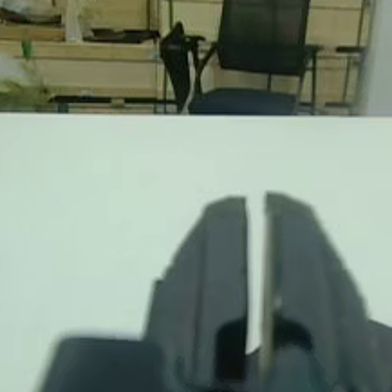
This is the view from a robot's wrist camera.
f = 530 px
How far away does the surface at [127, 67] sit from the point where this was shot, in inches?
Approximately 99.9 in.
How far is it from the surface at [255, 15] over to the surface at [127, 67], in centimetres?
My estimate is 63.3 cm.
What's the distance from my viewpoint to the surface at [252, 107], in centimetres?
It's roughly 214.7 cm from the lens.
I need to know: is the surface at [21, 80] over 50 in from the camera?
yes
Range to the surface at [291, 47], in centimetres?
Approximately 229.7 cm.
